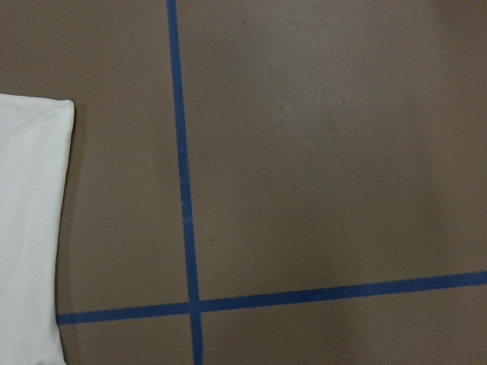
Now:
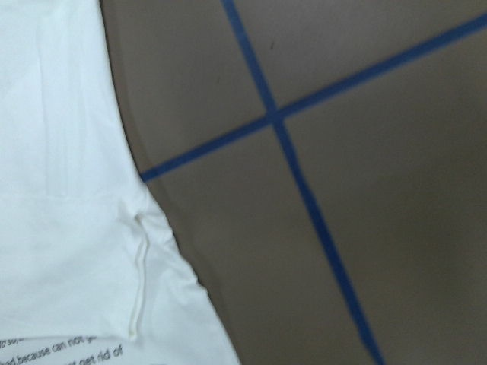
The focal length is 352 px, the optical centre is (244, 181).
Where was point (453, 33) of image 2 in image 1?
[355, 290]
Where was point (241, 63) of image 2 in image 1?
[179, 247]
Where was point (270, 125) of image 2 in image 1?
[188, 314]
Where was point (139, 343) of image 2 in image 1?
out of view
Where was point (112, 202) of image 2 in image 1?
[23, 338]
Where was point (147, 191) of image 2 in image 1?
[60, 338]
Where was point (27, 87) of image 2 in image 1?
out of view
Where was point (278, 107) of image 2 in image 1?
[200, 299]
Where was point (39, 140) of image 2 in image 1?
out of view
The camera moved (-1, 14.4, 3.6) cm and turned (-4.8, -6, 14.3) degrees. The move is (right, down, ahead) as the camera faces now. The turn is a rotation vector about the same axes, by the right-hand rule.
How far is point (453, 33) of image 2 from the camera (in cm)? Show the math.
Match in image 1: (355, 290)
Lens distortion: small
With the camera's turn undone = (355, 290) rotated by (4.8, 6, -14.3) degrees = (415, 227)
Parallax in y = 227 - 33 = 194 px
Pixels from centre = 227 - 181 = 46 px
Depth = (focal length · move down - pixels from centre · move ahead) / parallax = (352 · 14.4 - 46 · 3.6) / 194 = (5068.8 - 165.6) / 194 = 4903.2 / 194 = 25.3 cm
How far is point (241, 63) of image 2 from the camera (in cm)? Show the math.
Match in image 1: (179, 247)
Lens distortion: small
With the camera's turn undone = (179, 247) rotated by (4.8, 6, -14.3) degrees = (231, 226)
Parallax in y = 226 - 63 = 163 px
Pixels from centre = 226 - 181 = 45 px
Depth = (focal length · move down - pixels from centre · move ahead) / parallax = (352 · 14.4 - 45 · 3.6) / 163 = (5068.8 - 162) / 163 = 4906.8 / 163 = 30.1 cm
